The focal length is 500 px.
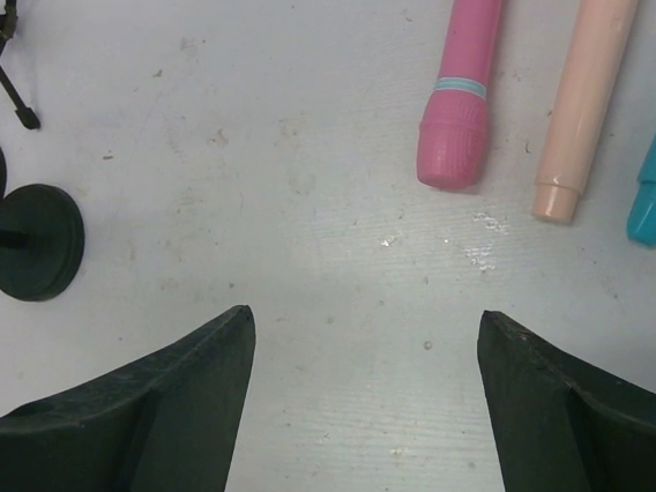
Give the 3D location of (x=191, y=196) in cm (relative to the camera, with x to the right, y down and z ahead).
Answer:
(-11.9, -4.3, 45.4)

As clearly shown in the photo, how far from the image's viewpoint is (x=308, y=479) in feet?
1.269

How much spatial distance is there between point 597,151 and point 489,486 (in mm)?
240

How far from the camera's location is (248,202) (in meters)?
0.429

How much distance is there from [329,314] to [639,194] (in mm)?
231

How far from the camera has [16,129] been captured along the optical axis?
55.0 cm

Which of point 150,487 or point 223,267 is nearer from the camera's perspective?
point 150,487

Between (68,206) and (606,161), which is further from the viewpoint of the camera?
(68,206)

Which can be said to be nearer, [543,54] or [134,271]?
[543,54]

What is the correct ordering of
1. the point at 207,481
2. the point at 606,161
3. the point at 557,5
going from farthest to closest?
1. the point at 557,5
2. the point at 606,161
3. the point at 207,481

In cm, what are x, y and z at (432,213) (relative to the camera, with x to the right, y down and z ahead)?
(7.7, -2.4, 36.4)

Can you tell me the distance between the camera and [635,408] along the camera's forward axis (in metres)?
0.071

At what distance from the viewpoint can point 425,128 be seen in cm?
33.5

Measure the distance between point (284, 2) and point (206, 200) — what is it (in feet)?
0.592

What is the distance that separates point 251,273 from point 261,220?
0.147 ft

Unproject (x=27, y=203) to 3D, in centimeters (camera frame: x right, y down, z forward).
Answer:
(-29.1, -4.1, 51.4)

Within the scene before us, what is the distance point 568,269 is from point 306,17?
289 millimetres

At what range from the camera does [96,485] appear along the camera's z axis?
0.068 meters

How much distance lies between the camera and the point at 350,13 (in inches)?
15.95

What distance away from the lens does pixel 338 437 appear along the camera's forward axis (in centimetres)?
38.0

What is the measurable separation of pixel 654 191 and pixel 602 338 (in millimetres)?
99

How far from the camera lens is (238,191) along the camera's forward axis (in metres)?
0.434

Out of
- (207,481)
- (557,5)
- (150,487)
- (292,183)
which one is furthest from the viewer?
(292,183)
